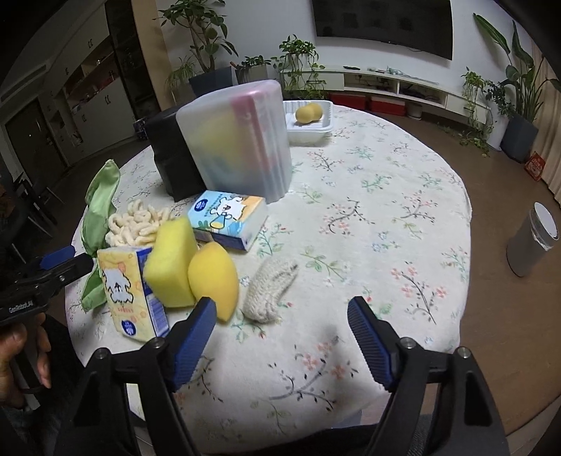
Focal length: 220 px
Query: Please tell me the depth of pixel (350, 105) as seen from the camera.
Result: Somewhere near 161.2 centimetres.
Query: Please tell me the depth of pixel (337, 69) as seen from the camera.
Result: Somewhere near 131.2 centimetres.
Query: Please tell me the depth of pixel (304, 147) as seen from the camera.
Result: Somewhere near 30.8 centimetres.
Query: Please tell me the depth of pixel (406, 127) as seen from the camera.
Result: Somewhere near 135.6 centimetres.
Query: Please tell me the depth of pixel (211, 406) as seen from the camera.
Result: Somewhere near 11.2 centimetres.
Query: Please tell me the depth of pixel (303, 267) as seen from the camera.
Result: Somewhere near 18.2 centimetres.
